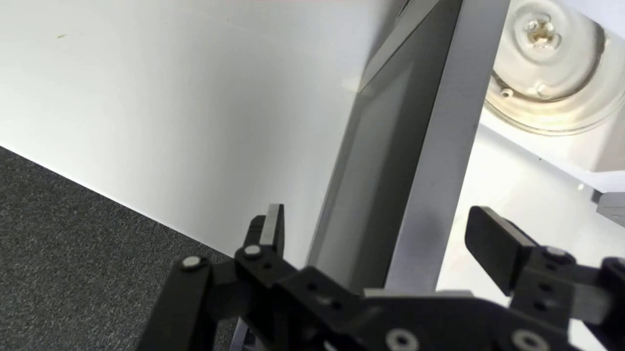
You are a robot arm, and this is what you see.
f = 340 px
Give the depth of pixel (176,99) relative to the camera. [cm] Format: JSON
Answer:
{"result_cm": 40.9}
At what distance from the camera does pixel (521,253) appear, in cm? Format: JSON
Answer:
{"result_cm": 12.3}
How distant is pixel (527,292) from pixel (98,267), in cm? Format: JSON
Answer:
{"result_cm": 146.6}
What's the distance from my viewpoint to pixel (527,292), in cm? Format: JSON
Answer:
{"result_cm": 8.9}
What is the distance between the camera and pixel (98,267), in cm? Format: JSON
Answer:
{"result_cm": 123.9}
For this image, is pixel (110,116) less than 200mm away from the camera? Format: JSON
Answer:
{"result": false}
